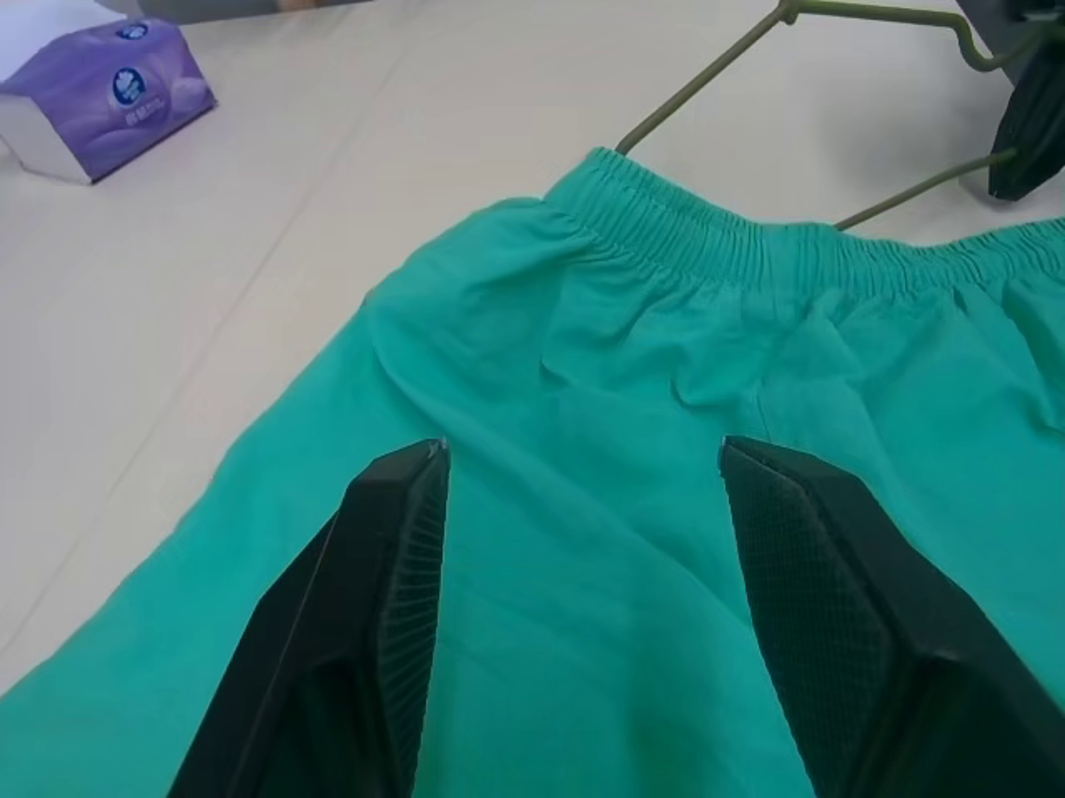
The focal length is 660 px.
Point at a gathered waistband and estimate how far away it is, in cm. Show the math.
Pixel: (644, 215)
Endpoints: (546, 197), (1039, 274)
Size in the image = sqrt((1039 - 546)^2 + (274 - 197)^2) = 499 px
Physical size: about 17.4 cm
Distance = focal length * physical size / size in the image = 660 * 17.4 / 499 = 23.0 cm
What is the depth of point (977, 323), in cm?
21.0
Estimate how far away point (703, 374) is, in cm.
20.5
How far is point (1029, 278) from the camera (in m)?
0.223
